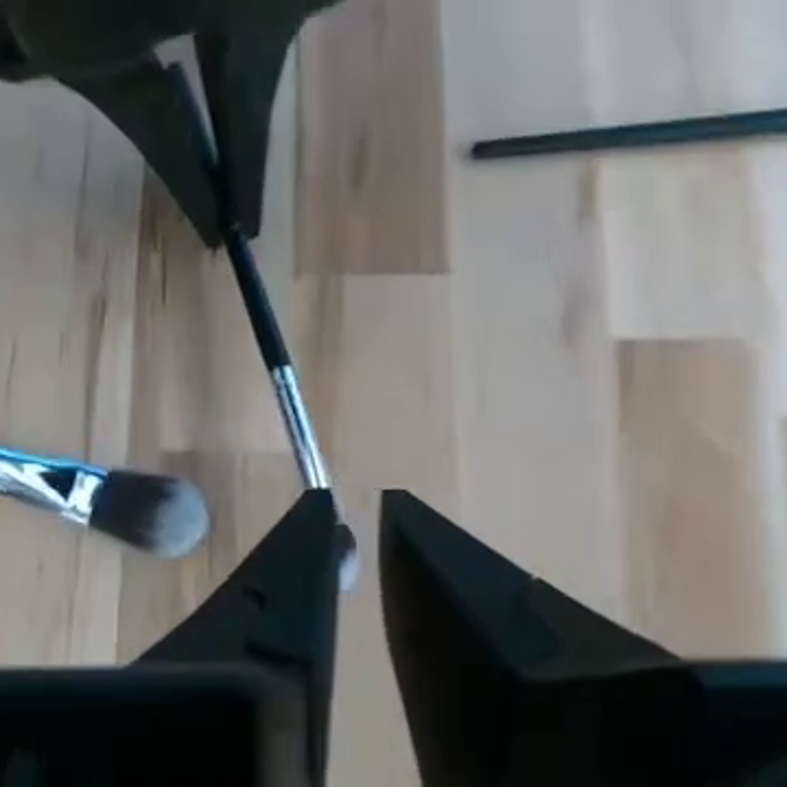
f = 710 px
end effector lateral offset to the silver ferrule at <7, 471> (mm; positive means left): +86
left or right from the fingertips to the brush at <138, 506>: left
sensor-to-brush at <138, 506> distance (mm): 179
the silver ferrule at <7, 471> forward separation from fingertips along the gripper's axis (mm): 68
